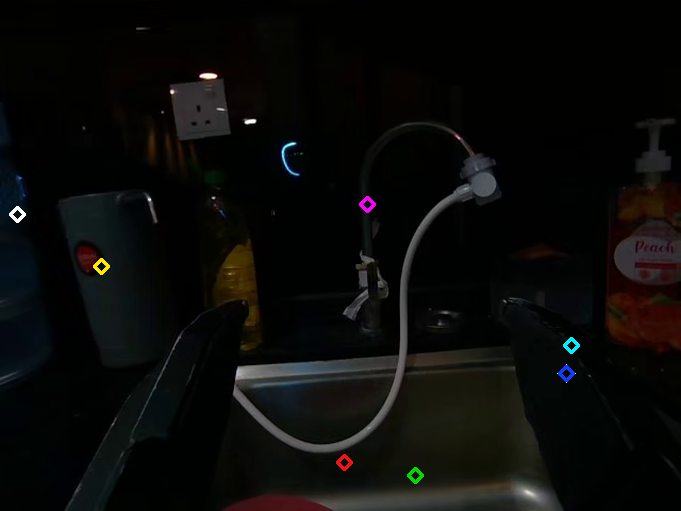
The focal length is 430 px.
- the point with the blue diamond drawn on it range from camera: 8cm
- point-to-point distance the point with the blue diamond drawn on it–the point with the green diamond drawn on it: 59cm
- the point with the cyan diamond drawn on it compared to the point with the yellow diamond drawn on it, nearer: the point with the cyan diamond drawn on it
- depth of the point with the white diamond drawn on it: 58cm
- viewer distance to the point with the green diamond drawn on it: 58cm
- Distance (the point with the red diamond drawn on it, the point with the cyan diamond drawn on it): 57cm
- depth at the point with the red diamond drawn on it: 58cm
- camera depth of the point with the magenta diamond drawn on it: 60cm
